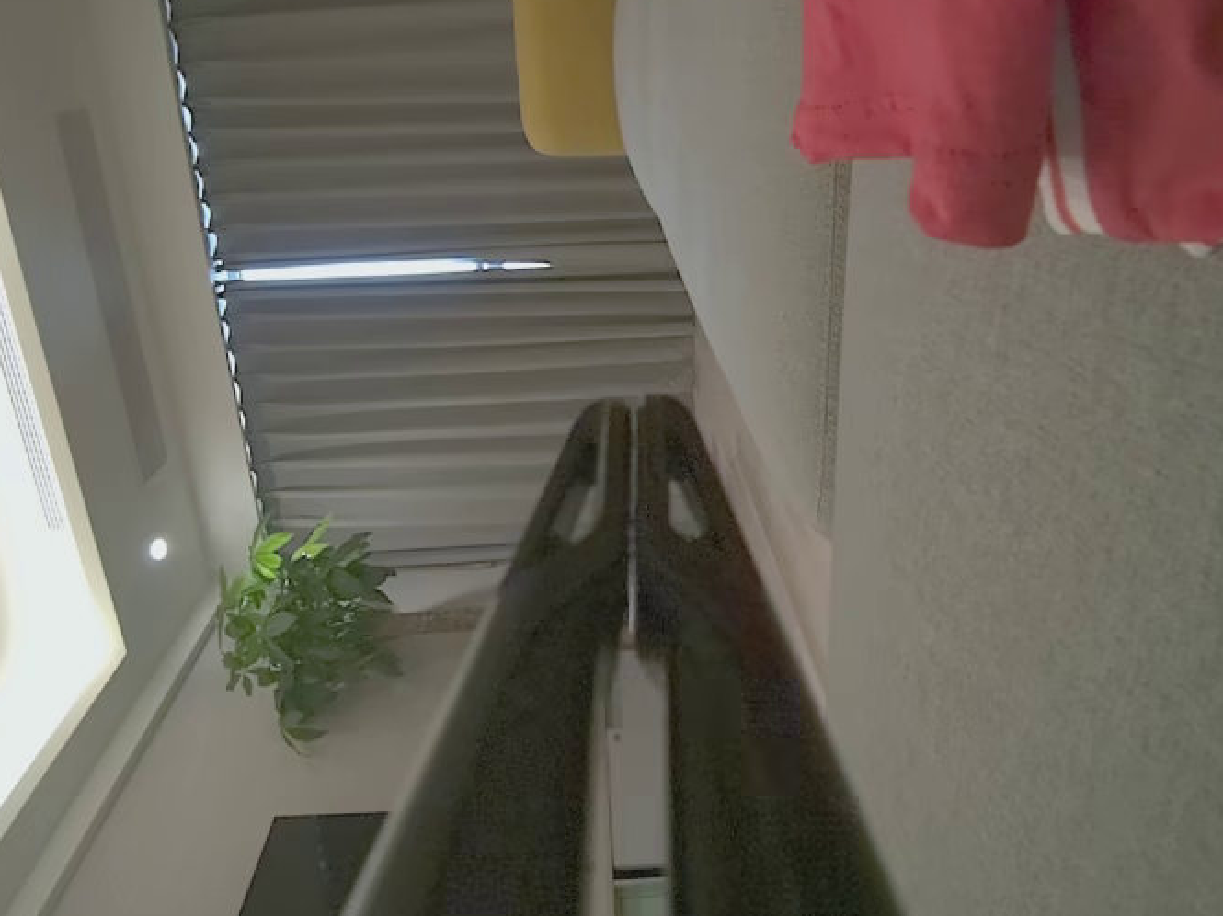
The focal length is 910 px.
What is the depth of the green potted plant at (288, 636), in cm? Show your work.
True span ~ 70.6 cm
Opposite edges: (227, 684), (378, 566)
Span in the image = sqrt((378 - 227)**2 + (684 - 566)**2) = 192 px
Depth = focal length * true span / span in the image = 910 * 70.6 / 192 = 334.6 cm
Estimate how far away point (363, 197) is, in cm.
365.6
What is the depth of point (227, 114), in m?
3.519
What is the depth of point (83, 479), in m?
3.278
